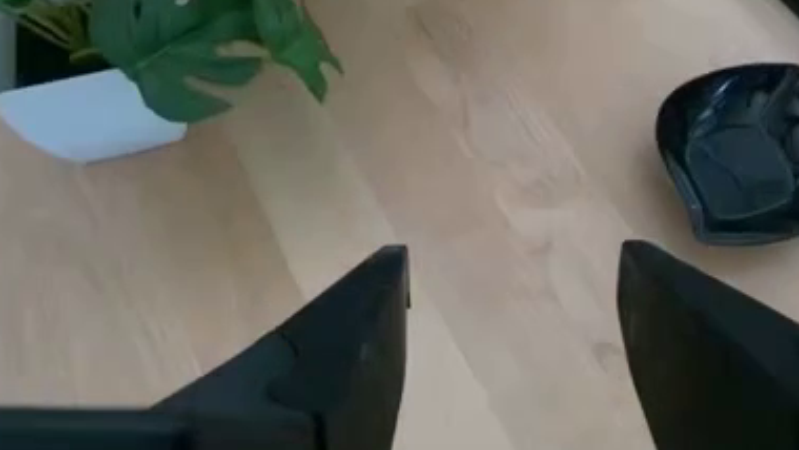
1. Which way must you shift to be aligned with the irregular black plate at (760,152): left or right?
right
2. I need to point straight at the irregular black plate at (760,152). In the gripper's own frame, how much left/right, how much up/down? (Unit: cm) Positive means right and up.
13, -5
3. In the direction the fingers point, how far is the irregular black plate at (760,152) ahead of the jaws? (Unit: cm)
19
